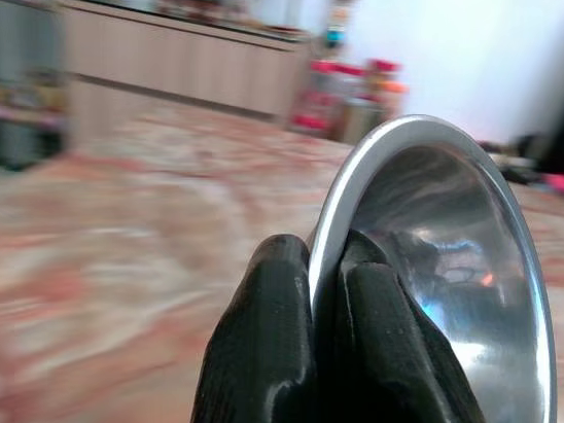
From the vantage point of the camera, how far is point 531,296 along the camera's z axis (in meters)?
0.16

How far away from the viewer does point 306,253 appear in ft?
0.28

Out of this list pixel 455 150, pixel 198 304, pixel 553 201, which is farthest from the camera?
pixel 553 201

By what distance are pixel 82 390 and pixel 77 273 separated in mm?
128

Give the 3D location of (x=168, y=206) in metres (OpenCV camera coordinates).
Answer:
(-0.138, -0.007, 0.506)

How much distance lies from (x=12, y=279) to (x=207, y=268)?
0.541 feet

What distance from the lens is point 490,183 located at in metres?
0.15

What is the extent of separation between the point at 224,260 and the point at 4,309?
0.629 ft

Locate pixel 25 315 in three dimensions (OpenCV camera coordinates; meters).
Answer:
(-0.194, 0.079, 0.311)

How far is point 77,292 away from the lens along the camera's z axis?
34.4 centimetres

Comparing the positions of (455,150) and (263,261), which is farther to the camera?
(455,150)

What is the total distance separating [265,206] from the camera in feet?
1.84

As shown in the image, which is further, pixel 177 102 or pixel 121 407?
pixel 177 102

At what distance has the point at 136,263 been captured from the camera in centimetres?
39.4

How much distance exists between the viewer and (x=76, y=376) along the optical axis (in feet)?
0.90

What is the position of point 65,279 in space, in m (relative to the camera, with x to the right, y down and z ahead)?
(-0.186, 0.058, 0.355)

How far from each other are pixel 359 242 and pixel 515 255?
0.10m

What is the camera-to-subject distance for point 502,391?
6.27 inches

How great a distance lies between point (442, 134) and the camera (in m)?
0.13

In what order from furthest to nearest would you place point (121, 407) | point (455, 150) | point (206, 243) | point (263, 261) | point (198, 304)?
point (206, 243), point (198, 304), point (121, 407), point (455, 150), point (263, 261)

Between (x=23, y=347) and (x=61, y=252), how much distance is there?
0.12m

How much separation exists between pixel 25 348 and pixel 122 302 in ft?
0.26

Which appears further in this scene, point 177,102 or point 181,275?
point 177,102
